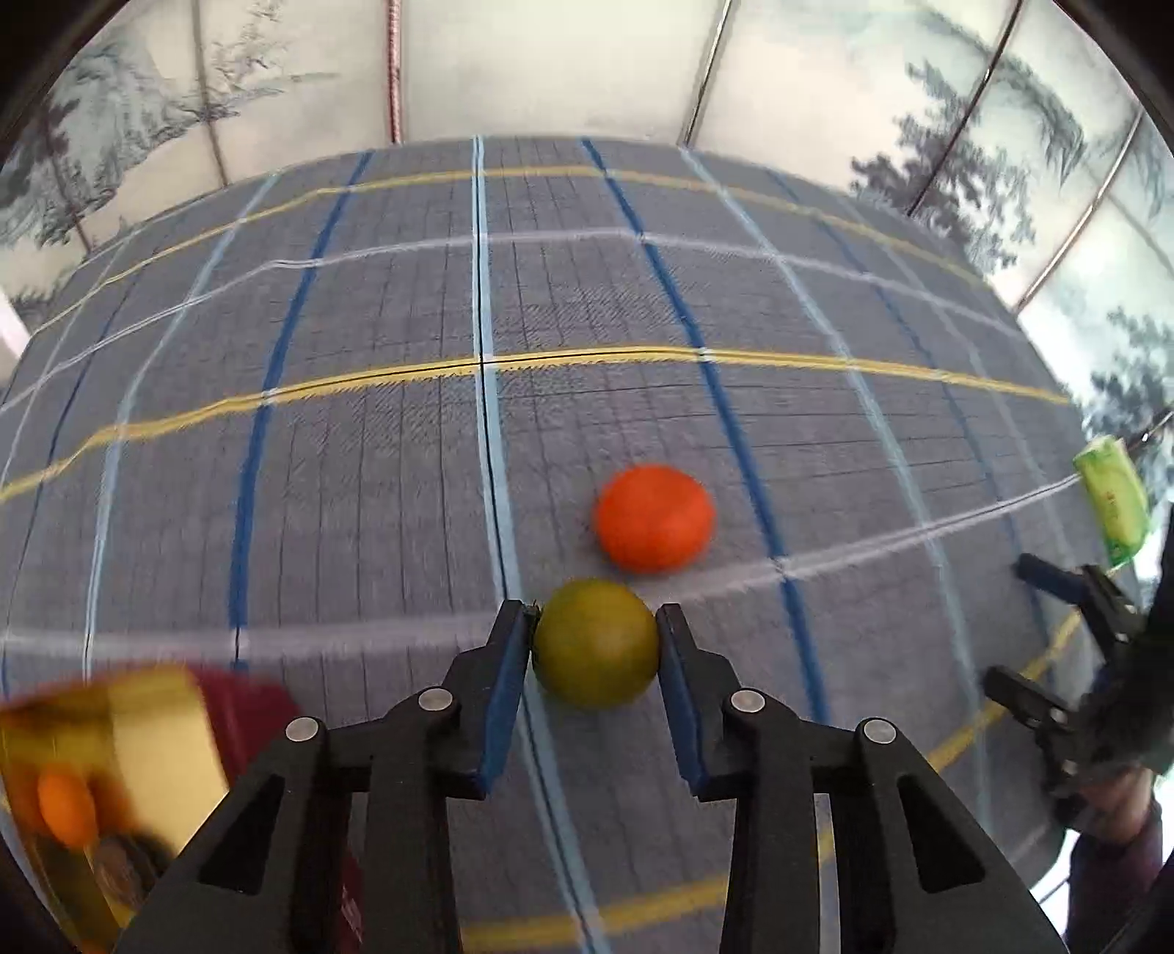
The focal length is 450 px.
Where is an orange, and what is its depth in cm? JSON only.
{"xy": [654, 514], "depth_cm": 13.6}
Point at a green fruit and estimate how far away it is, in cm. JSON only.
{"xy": [596, 643], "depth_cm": 9.8}
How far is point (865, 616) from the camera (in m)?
0.161
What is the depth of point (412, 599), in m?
0.140
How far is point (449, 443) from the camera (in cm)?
16.8
